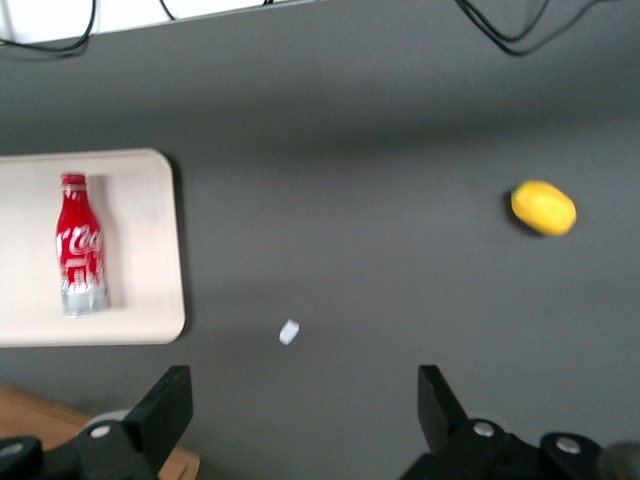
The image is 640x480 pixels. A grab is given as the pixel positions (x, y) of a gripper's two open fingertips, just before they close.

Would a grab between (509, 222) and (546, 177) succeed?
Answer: Yes

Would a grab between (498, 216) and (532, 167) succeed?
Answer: No

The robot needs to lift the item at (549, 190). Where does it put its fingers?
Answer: [[520, 231], [555, 183]]

